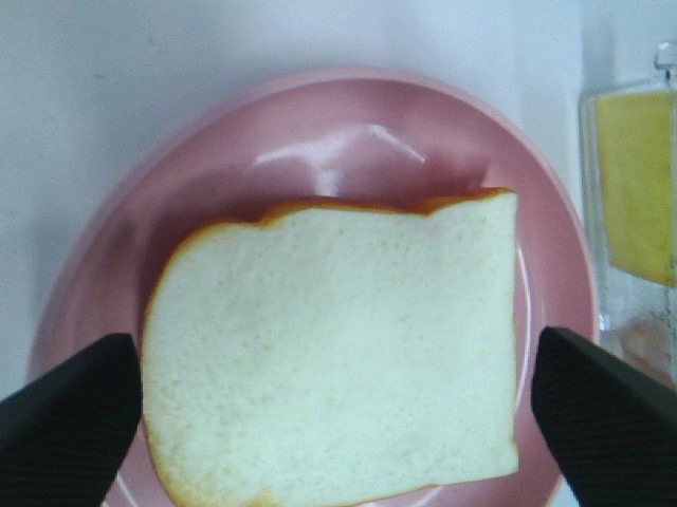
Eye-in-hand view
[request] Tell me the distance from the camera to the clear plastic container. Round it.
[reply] I'd say 9 inches.
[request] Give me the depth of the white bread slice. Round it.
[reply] Looks like 6 inches.
